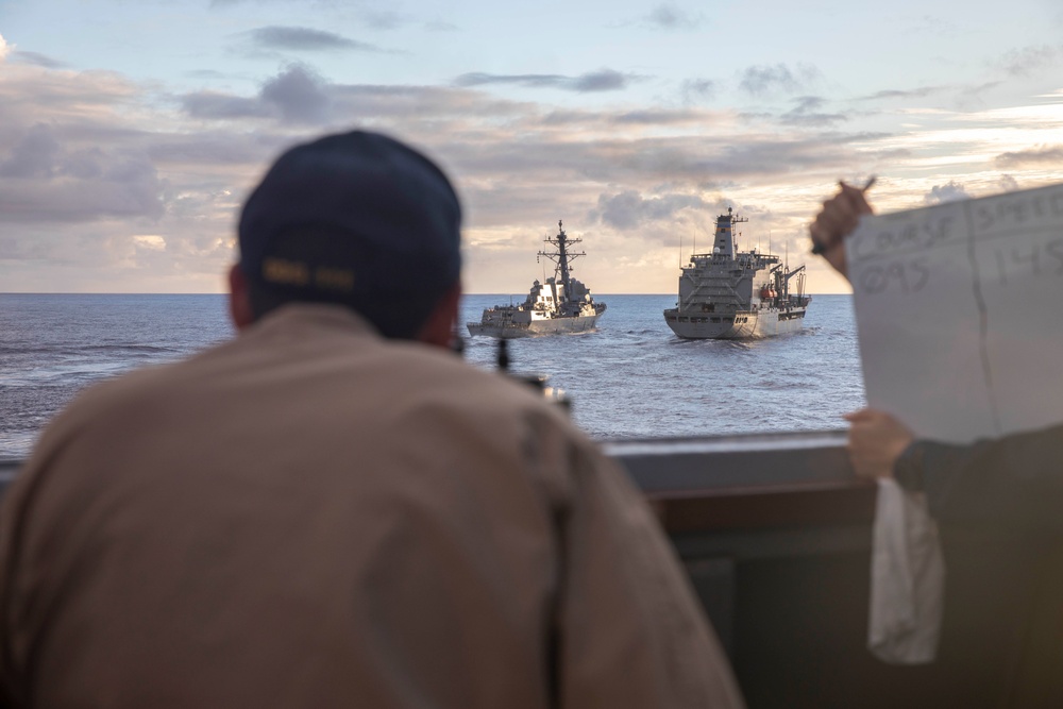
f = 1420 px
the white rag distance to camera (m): 2.20
